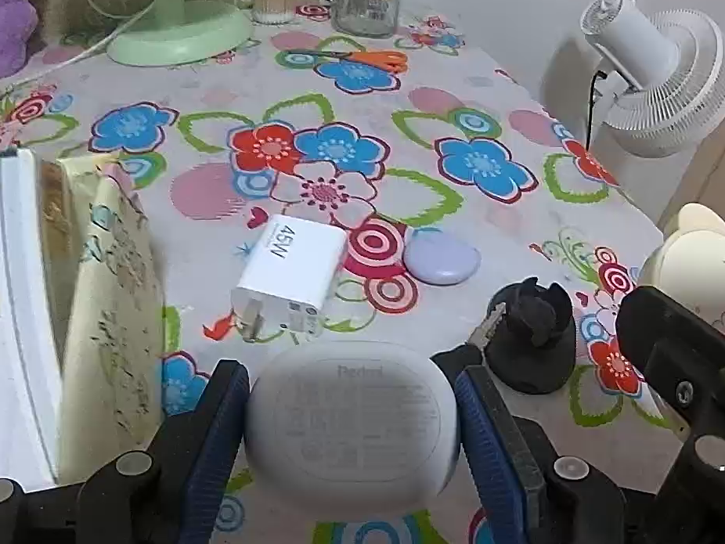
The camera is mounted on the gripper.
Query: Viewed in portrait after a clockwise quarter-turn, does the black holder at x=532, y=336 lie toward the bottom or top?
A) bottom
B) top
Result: A
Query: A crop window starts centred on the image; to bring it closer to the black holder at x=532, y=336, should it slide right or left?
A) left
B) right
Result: B
